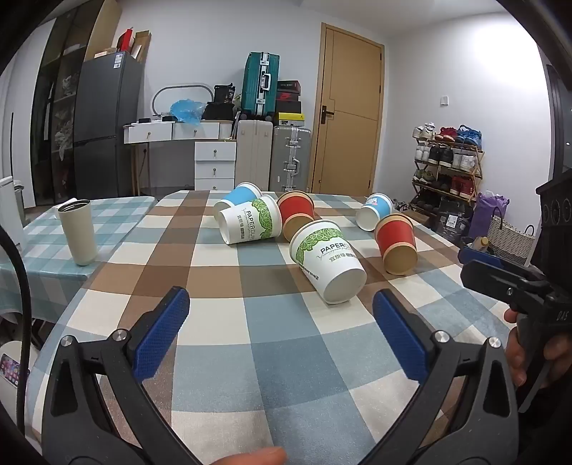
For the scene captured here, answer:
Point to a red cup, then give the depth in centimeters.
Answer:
(397, 243), 28.3 centimeters

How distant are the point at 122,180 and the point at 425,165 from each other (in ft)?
9.654

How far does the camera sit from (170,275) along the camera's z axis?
0.849 feet

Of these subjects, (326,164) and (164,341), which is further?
(326,164)

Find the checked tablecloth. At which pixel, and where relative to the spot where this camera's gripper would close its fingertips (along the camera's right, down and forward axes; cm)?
(228,322), offset (-5.2, 6.1, 7.1)

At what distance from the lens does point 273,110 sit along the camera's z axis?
69.74 inches

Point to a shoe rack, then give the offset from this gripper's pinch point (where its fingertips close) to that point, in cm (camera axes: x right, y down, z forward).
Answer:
[450,161], offset (144.7, -59.6, 126.9)

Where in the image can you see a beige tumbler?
(78,233)

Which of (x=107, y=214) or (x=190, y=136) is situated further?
(x=190, y=136)

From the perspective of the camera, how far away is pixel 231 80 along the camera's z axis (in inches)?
74.86

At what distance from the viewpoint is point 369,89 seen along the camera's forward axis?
2321mm

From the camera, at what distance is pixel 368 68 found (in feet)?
7.271

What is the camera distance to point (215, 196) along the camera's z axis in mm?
607

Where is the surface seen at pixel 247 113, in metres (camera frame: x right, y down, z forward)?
(-0.290, -0.992, 1.729)

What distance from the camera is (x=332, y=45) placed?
2.015 meters

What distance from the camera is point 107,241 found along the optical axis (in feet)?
1.539

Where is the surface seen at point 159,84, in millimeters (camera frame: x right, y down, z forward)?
(-1285, -1514, 1703)

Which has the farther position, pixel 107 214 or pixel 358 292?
pixel 107 214

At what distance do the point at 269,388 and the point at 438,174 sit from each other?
2.129 metres

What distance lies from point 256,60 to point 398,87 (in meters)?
1.871

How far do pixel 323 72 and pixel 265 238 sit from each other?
2.631 metres
